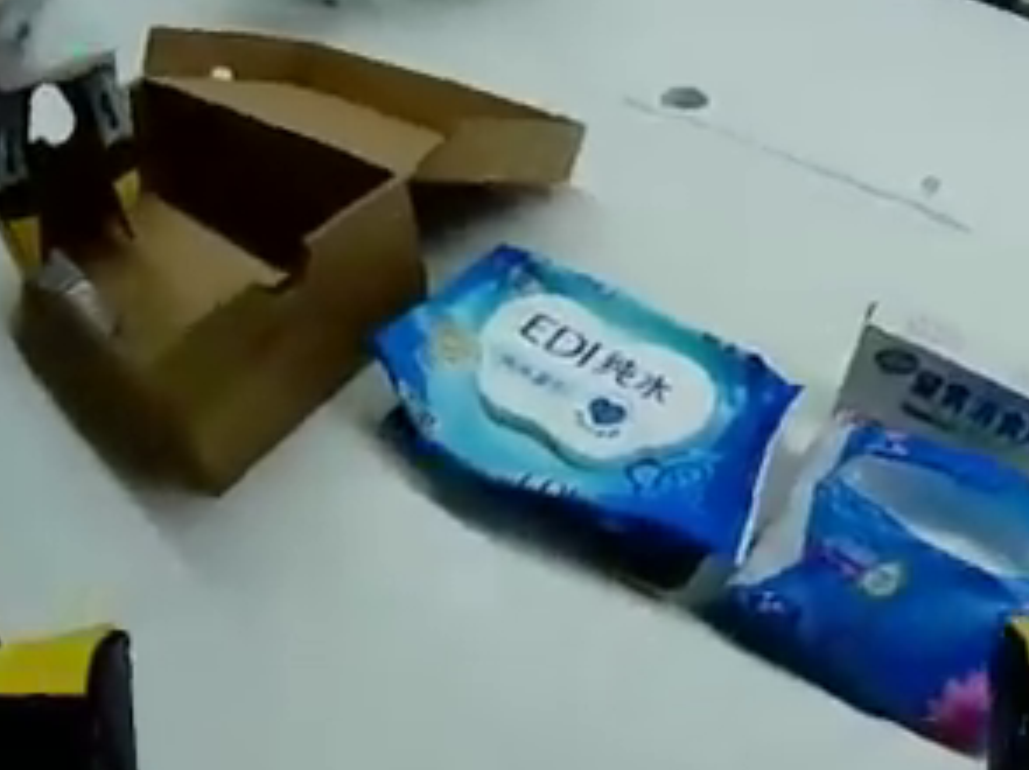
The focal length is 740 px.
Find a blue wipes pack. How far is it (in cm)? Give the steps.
Pixel: (579, 390)
Edges: (398, 320), (764, 470)
Span in pixels = sqrt((764 - 398)^2 + (470 - 320)^2) = 396 px
Physical span: about 17.3 cm
Distance = focal length * physical span / span in pixels = 740 * 17.3 / 396 = 32.3 cm
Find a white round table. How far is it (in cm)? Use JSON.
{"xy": [1013, 120], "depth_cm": 57.8}
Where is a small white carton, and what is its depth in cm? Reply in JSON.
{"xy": [967, 390], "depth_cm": 28.4}
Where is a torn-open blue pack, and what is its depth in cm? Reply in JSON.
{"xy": [925, 575], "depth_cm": 21.7}
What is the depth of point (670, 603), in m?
0.276
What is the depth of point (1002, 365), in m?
0.281
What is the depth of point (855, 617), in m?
0.230
